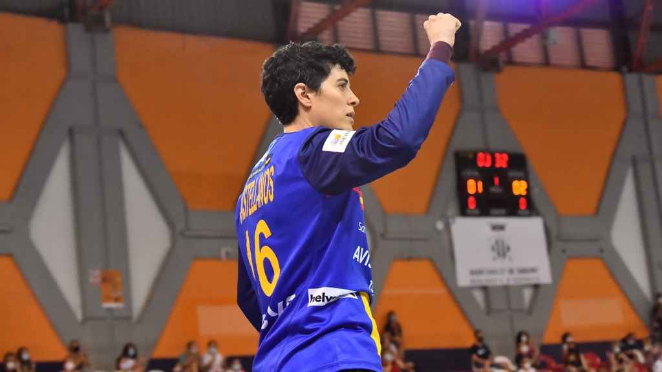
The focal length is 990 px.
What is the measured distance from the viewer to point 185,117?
19297 millimetres

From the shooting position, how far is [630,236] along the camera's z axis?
23.6m

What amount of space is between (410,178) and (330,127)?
1829 cm

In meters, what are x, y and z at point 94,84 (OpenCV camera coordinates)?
(-4.40, -1.88, 18.50)

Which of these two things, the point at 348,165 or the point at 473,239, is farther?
the point at 473,239

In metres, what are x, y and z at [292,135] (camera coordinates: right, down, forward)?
(-0.13, -0.17, 3.38)

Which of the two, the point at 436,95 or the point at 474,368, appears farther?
the point at 474,368

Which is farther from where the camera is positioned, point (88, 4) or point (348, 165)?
point (88, 4)

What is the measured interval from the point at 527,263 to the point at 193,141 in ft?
25.9

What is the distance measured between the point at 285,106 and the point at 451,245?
1818cm

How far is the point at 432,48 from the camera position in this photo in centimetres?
322

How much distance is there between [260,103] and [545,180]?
7.11 metres

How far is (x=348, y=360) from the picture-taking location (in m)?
2.99

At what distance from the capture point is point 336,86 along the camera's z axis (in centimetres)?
337

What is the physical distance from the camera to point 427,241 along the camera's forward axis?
21219mm

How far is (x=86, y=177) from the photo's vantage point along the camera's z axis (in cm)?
1806

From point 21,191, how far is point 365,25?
839cm

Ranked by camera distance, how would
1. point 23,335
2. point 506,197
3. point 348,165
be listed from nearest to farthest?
point 348,165 → point 23,335 → point 506,197

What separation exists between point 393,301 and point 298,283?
57.4ft

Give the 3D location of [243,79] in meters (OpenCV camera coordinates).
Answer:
(-1.77, -2.15, 20.08)

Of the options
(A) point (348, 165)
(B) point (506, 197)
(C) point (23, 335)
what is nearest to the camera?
(A) point (348, 165)

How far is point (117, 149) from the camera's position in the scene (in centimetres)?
1852

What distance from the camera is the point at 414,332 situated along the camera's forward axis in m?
20.7
